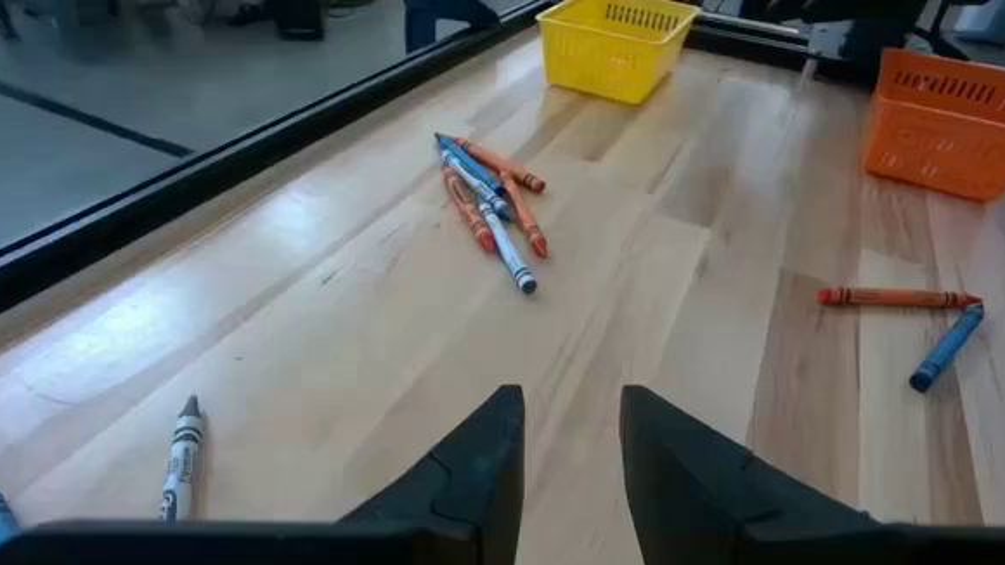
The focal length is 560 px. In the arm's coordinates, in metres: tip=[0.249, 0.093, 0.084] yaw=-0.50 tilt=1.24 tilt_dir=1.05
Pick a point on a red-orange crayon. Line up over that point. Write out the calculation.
Red-orange crayon: at (841, 295)
Where the gripper would land: below the image
Offset right in the image ≈ 0.163 m
Offset up in the image ≈ 0.167 m
Image right, in the arm's axes = (cos(yaw), sin(yaw)) = (cos(-0.50), sin(-0.50)) = (0.878, -0.479)
Image up, in the arm's axes = (-sin(yaw), cos(yaw)) = (0.479, 0.878)
Move = offset right × image right + offset up × image up = 0.163 × (0.878, -0.479) + 0.167 × (0.479, 0.878) = (0.223, 0.069) m
New position = tip + move = (0.249, 0.093) + (0.223, 0.069) = (0.472, 0.162) m
Distance to move = √(0.223² + 0.069²) = 0.233 m
Lined up before moving (within 0.02 m)? 0.233 ≥ 0.02, so no
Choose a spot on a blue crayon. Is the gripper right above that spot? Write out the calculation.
Blue crayon: at (941, 356)
Where the gripper would land: below the image
Offset right in the image ≈ 0.193 m
Offset up in the image ≈ 0.122 m
Image right, in the arm's axes = (cos(yaw), sin(yaw)) = (cos(-0.50), sin(-0.50)) = (0.878, -0.479)
Image up, in the arm's axes = (-sin(yaw), cos(yaw)) = (0.479, 0.878)
Move = offset right × image right + offset up × image up = 0.193 × (0.878, -0.479) + 0.122 × (0.479, 0.878) = (0.228, 0.015) m
New position = tip + move = (0.249, 0.093) + (0.228, 0.015) = (0.477, 0.108) m
Distance to move = √(0.228² + 0.015²) = 0.228 m
Lined up (within 0.02 m)? 0.228 ≥ 0.02, so no
